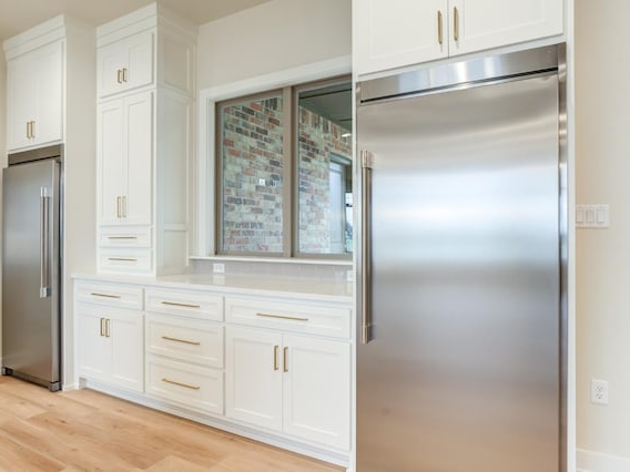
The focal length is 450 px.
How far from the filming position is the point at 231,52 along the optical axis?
3340 mm

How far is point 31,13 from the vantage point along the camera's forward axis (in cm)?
325

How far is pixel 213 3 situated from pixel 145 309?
7.18ft

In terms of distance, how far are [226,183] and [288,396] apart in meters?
1.84

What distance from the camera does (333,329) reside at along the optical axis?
222 cm

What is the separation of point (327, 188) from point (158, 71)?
1492 millimetres

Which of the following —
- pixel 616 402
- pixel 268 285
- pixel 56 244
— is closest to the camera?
pixel 616 402

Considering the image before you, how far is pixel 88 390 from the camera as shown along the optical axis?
131 inches

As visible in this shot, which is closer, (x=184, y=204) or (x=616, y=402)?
(x=616, y=402)

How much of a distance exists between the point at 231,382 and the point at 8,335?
89.8 inches

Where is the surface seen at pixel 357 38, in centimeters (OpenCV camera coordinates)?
(20, -92, 207)

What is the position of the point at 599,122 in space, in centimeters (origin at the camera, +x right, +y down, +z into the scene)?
(134, -53, 212)

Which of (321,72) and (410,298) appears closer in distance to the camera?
(410,298)

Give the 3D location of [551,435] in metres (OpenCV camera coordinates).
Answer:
(0.89, 0.75, 1.69)

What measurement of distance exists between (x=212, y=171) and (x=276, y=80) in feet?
2.91

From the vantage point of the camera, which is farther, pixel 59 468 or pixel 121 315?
pixel 121 315

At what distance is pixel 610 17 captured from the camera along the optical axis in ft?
6.88

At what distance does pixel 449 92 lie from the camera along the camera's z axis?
1861 millimetres

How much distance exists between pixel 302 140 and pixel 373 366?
1.80 meters

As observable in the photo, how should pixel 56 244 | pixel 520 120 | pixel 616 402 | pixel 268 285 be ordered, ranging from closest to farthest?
pixel 520 120
pixel 616 402
pixel 268 285
pixel 56 244

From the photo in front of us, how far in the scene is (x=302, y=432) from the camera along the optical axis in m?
2.32

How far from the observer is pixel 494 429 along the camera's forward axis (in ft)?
5.83

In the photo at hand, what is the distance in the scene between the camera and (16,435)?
100 inches
